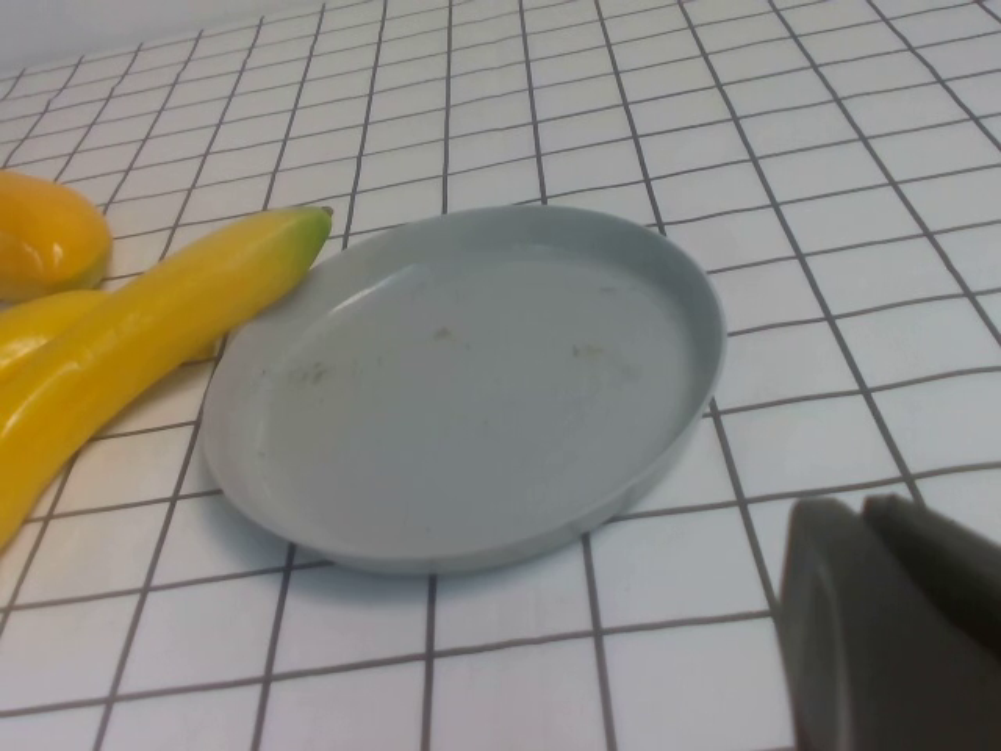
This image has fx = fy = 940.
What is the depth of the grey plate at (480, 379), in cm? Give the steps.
True size ≈ 17.8 cm
Edge pixels: (205, 451), (723, 332)
Size in pixels = √((723 − 205)² + (451 − 332)²) = 531 px
Depth = focal length × true size / size in pixels = 940 × 17.8 / 531 = 31.5 cm
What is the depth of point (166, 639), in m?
0.284
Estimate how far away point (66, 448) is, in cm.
33.5
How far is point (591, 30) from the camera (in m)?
0.566
